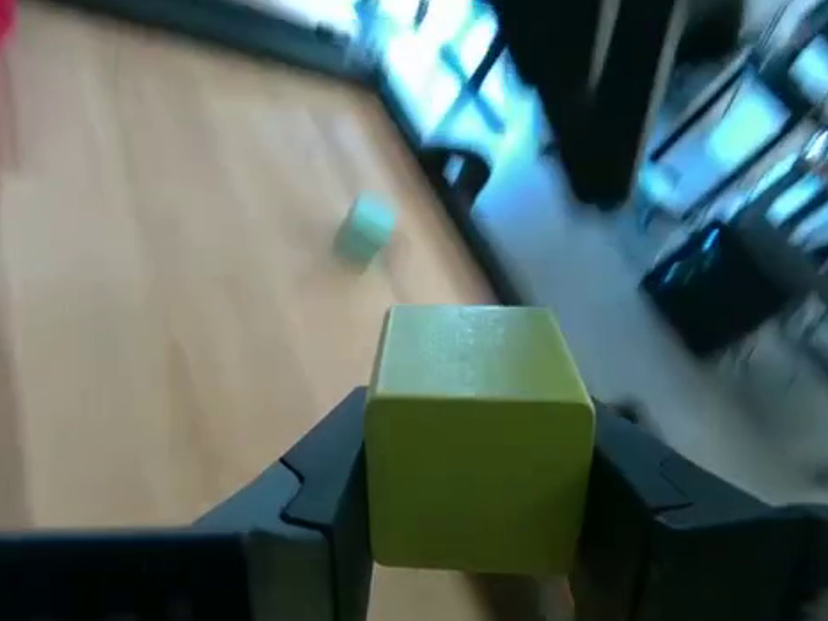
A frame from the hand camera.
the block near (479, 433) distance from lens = 7.7 centimeters
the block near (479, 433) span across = 3.0 centimeters
